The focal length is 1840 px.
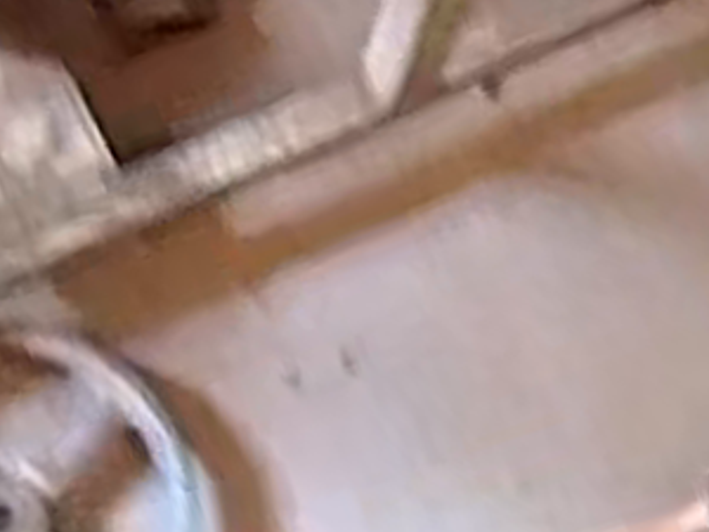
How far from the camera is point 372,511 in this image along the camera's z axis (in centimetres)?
128.7

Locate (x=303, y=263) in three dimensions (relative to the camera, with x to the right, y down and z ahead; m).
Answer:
(-0.036, -0.002, 1.289)

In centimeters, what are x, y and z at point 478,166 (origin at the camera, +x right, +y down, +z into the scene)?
(8.6, -7.0, 132.2)

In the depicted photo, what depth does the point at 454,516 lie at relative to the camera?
1300 millimetres

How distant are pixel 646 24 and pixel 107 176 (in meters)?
0.398

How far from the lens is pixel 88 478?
1223 millimetres

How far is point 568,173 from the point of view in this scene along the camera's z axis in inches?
52.72

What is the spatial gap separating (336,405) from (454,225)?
15.2 centimetres

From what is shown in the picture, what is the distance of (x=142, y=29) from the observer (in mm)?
1285

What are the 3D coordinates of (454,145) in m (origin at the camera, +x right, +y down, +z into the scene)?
(0.069, -0.084, 1.311)

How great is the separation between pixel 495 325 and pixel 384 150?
0.149 metres

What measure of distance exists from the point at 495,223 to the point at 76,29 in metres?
0.324

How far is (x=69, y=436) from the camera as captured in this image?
4.016 feet

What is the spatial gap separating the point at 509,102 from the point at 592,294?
14.9cm

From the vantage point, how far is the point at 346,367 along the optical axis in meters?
1.298

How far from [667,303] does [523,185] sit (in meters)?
0.134

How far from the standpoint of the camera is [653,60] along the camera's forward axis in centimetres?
134.3

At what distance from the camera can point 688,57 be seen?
53.02 inches
